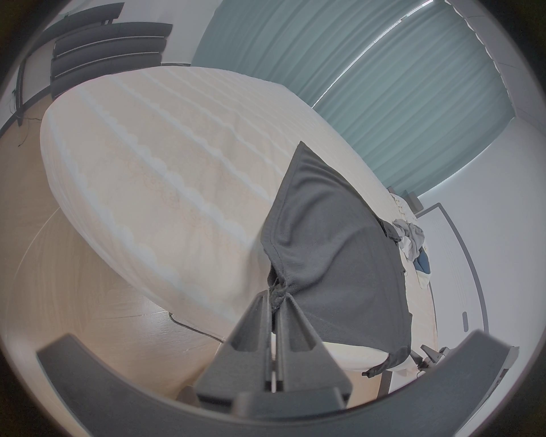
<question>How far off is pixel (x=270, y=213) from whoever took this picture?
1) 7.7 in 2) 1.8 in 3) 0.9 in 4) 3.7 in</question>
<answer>1)</answer>
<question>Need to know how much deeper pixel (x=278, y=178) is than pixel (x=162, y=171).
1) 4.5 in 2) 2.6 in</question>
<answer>1)</answer>
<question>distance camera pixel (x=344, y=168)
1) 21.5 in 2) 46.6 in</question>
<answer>1)</answer>
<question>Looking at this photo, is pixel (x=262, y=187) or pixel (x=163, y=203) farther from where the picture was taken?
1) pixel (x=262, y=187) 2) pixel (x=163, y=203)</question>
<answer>1)</answer>
